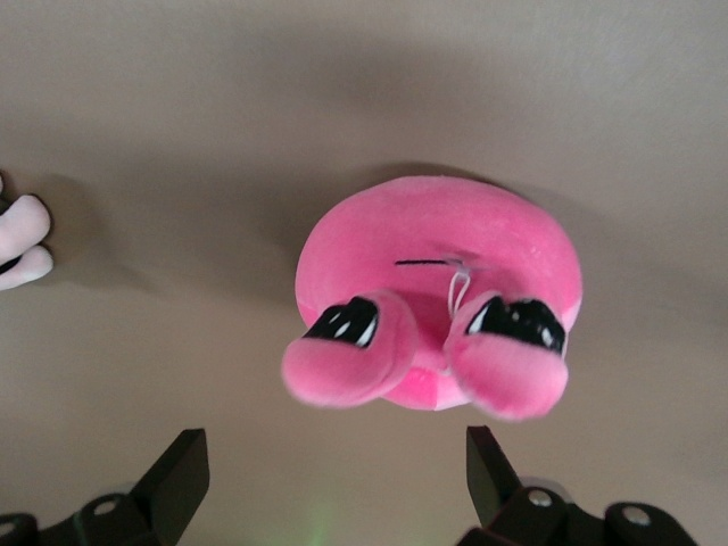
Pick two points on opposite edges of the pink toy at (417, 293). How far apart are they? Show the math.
Actual size ≈ 17.9 cm
Endpoints: (296, 285), (579, 305)
Size in pixels = √((579 − 296)² + (305 − 285)²) = 284 px
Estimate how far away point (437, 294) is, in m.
0.218
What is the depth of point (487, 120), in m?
0.301
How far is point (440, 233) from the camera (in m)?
0.233
